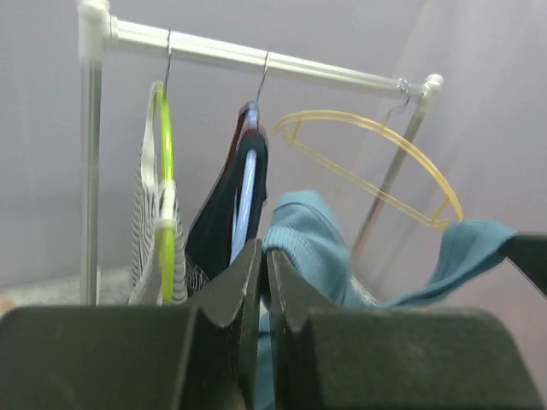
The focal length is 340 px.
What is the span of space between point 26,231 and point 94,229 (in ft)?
0.946

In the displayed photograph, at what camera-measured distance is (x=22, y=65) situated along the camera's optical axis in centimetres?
50.1

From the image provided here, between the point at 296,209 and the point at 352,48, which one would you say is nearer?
the point at 296,209

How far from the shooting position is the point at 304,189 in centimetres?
103.1

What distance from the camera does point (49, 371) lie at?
0.030 metres

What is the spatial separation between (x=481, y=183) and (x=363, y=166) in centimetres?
33.1

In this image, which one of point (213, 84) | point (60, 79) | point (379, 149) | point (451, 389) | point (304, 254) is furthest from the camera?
point (379, 149)

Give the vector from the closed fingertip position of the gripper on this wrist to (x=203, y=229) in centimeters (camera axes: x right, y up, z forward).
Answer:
(-8.7, -1.2, 32.5)

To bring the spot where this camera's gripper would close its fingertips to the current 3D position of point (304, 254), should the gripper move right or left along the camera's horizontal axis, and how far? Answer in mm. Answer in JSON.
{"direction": "right", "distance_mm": 18}

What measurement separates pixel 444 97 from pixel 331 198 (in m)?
0.456

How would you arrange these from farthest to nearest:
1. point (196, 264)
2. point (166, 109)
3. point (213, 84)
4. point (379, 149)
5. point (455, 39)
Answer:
point (379, 149) → point (455, 39) → point (213, 84) → point (196, 264) → point (166, 109)

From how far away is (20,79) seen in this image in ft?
1.671

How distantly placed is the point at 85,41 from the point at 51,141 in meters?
0.315

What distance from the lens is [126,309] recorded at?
0.034 metres

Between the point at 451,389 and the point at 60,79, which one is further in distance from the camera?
the point at 60,79

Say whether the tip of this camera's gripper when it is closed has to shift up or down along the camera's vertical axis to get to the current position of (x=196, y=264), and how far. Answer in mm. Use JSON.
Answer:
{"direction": "down", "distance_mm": 65}

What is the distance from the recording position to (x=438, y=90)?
1.878ft

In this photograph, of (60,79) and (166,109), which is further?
(60,79)

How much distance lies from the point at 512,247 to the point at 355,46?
59.9 cm

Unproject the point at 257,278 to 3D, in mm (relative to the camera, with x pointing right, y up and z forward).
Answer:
(-3, -23, 112)

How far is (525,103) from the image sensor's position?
0.645m

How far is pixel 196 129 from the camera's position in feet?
2.387

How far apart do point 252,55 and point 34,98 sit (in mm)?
367

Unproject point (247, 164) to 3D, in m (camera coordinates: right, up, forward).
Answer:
(-0.021, 0.048, 0.372)

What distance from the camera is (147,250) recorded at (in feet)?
1.240

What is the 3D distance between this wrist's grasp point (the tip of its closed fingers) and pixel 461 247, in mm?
259

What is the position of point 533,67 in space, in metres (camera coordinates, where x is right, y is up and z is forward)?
(0.506, 0.266, 0.629)
